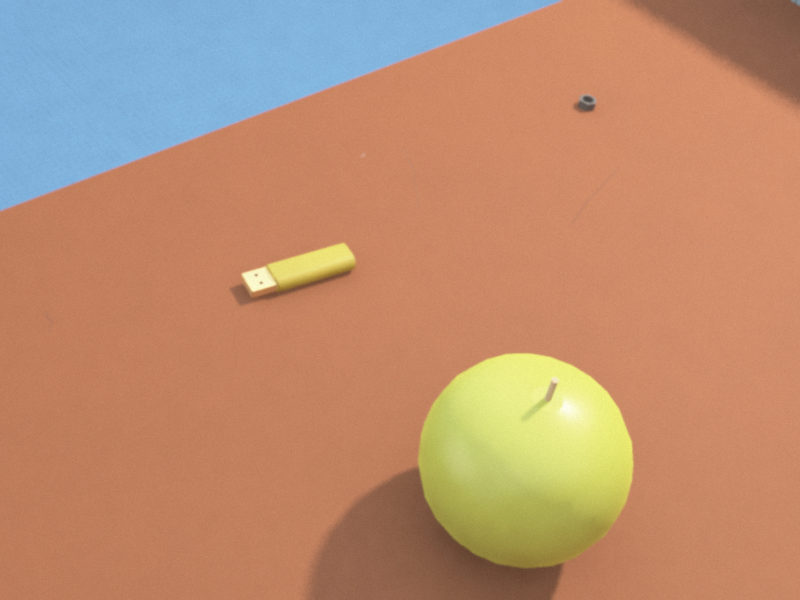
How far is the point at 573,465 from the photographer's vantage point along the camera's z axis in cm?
32.3

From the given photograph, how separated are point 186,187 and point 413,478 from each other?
0.640ft

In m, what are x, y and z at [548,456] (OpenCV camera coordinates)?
(0.048, 0.051, 0.322)

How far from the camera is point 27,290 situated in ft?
1.405

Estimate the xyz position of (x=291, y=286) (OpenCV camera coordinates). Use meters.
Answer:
(-0.049, -0.006, 0.446)

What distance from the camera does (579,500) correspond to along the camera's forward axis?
324 mm

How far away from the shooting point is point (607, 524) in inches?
13.29

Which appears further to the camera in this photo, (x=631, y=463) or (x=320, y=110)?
(x=320, y=110)

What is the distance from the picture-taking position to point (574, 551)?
1.107ft

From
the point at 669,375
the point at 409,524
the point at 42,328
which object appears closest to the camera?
the point at 409,524

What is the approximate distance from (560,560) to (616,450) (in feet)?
0.142

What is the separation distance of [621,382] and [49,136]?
1445mm

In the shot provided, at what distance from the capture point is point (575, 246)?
497 mm

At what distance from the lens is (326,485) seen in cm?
38.1

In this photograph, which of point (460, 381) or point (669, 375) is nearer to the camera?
point (460, 381)

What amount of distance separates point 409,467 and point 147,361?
118mm

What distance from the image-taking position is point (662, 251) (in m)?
0.504
